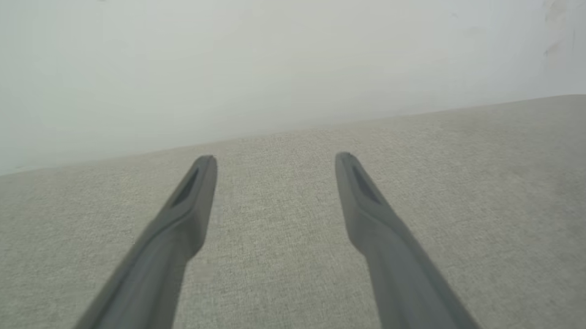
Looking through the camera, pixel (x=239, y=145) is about 36.7 centimeters away.
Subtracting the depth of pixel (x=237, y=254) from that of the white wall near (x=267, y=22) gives 26.5 centimeters.
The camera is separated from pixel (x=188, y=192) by 9.1 centimeters.
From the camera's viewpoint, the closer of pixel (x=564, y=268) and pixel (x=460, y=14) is pixel (x=564, y=268).
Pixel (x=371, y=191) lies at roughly 8.5 centimeters from the camera.
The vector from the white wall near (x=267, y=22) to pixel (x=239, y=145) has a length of 24.6 centimeters.
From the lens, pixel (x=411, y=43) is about 55.2 centimeters away.
